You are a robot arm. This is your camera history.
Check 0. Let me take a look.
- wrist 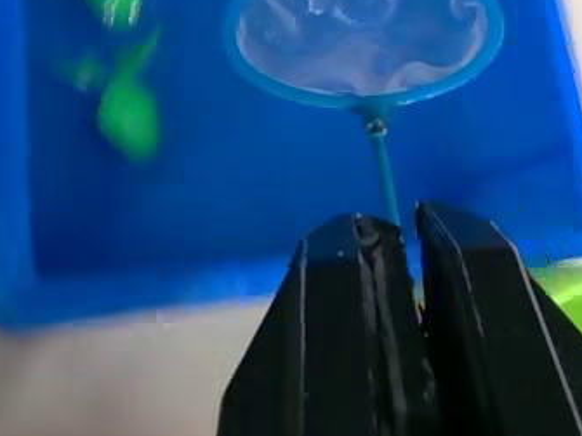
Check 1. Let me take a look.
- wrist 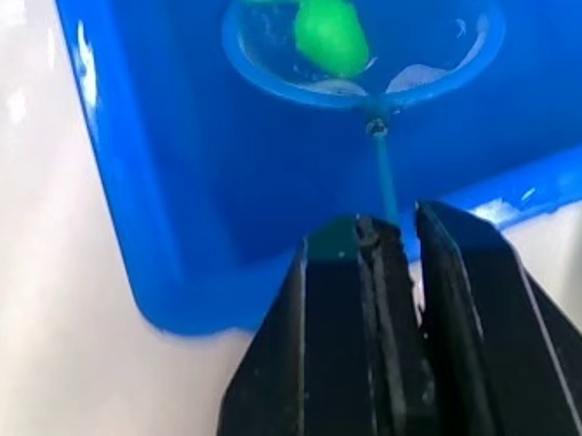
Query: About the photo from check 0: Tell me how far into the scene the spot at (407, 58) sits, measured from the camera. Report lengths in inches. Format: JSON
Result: {"value_in": 7.2}
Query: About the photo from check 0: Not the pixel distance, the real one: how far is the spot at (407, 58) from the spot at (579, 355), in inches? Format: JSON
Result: {"value_in": 5.2}
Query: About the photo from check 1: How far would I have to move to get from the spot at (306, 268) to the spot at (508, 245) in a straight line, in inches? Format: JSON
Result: {"value_in": 0.9}
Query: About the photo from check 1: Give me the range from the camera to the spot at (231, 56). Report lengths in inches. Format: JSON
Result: {"value_in": 6.7}
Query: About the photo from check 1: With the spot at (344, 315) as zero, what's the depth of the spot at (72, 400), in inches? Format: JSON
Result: {"value_in": 5.7}
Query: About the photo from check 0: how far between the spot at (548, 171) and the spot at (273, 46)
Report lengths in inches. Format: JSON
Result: {"value_in": 4.3}
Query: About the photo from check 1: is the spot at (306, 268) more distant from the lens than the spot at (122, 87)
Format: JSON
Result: {"value": false}
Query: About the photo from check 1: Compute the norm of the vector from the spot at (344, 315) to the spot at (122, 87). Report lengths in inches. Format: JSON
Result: {"value_in": 3.3}
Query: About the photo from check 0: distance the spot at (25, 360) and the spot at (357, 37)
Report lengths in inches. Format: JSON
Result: {"value_in": 5.3}
